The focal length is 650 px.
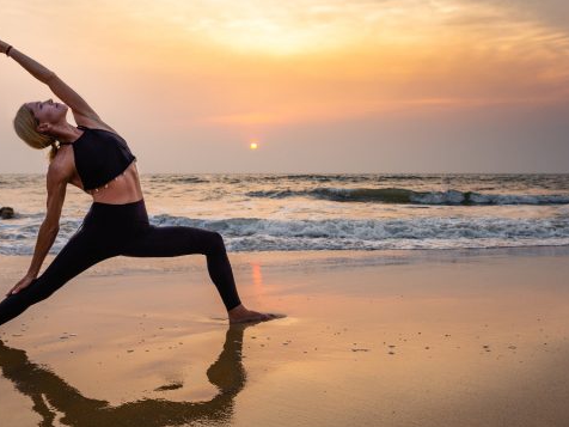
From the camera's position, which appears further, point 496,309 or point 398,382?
point 496,309

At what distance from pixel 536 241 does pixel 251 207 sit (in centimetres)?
1290

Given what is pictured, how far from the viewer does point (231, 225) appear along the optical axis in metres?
16.4

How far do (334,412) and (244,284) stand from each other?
4.25m

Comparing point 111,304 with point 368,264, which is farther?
point 368,264

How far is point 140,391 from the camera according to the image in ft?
10.9

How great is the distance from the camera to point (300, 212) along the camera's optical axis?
21154 mm

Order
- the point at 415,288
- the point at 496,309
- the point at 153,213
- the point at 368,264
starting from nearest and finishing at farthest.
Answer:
the point at 496,309
the point at 415,288
the point at 368,264
the point at 153,213

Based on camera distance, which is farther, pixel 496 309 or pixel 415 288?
pixel 415 288

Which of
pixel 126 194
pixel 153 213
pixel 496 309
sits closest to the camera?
pixel 126 194

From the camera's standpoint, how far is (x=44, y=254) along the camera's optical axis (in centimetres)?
441

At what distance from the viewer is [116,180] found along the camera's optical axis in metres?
4.33

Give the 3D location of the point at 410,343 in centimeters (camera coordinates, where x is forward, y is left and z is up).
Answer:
(430, -81, -84)

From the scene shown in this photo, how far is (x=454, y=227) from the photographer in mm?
14167

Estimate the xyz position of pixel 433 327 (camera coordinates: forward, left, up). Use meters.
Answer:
(4.82, -1.07, -0.82)

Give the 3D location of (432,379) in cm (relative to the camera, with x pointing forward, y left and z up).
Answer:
(350, -77, -87)

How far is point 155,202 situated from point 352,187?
1688 centimetres

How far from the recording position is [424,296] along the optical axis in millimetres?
6192

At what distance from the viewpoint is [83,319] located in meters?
5.15

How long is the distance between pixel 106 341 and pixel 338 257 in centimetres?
552

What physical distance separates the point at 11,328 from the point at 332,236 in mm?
9620

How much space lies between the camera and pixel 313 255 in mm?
9997

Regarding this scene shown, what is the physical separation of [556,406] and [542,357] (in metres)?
0.91
